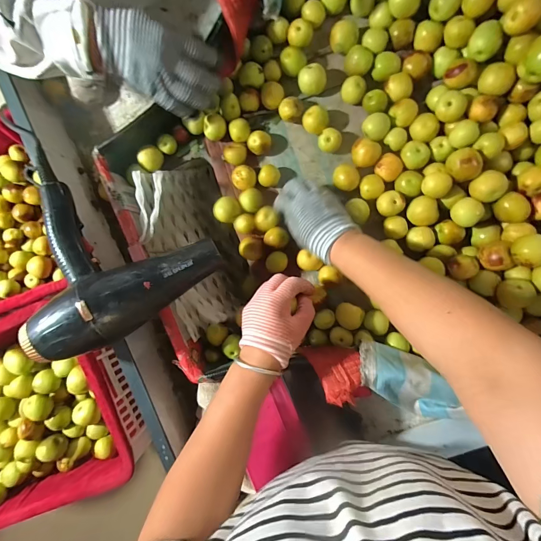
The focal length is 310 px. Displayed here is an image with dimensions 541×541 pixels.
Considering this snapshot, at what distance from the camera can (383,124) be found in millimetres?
435

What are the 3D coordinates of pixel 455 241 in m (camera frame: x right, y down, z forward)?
(0.260, -0.041, 0.430)

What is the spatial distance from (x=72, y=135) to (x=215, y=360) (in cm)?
46.5

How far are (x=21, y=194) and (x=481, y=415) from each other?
80.9cm

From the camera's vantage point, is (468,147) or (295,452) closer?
(468,147)

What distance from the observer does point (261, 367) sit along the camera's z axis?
14.17 inches

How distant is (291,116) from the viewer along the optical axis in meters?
0.456

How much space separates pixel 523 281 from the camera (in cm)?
36.9

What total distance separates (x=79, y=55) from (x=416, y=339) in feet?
1.592

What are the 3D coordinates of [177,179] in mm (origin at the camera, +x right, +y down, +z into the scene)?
(-160, -157, 529)

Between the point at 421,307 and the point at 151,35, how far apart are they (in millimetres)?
422

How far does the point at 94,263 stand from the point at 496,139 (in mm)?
534

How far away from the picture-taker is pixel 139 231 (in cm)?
45.2

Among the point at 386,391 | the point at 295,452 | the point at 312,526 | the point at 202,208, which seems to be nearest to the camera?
the point at 312,526

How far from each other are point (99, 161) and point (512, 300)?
58.5cm

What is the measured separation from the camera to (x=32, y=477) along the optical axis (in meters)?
0.617

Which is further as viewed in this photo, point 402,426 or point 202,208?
point 202,208

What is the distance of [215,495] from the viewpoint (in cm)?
31.7

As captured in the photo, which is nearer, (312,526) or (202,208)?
(312,526)

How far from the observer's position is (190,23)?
50.1 centimetres

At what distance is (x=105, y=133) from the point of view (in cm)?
52.8

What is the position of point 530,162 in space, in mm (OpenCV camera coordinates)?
(348, -145, 410)

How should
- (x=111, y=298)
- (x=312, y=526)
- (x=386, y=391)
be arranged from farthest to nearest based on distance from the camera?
(x=386, y=391) > (x=111, y=298) > (x=312, y=526)
